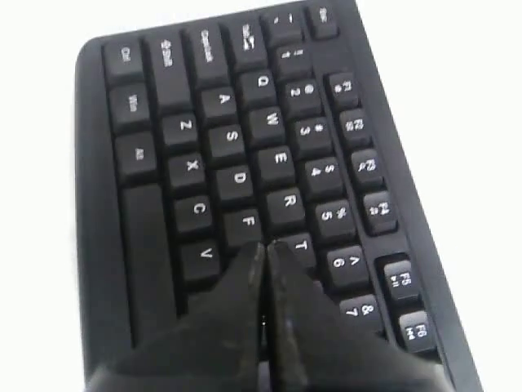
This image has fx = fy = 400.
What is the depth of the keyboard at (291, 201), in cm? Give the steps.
True span: about 14.4 cm
Edge pixels: (77, 214), (417, 194)
Span in pixels = sqrt((417 - 77)^2 + (214 - 194)^2) = 341 px
Depth = focal length * true span / span in pixels = 400 * 14.4 / 341 = 16.9 cm
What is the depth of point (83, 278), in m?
0.163
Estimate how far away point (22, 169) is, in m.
0.185
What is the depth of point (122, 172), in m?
0.170
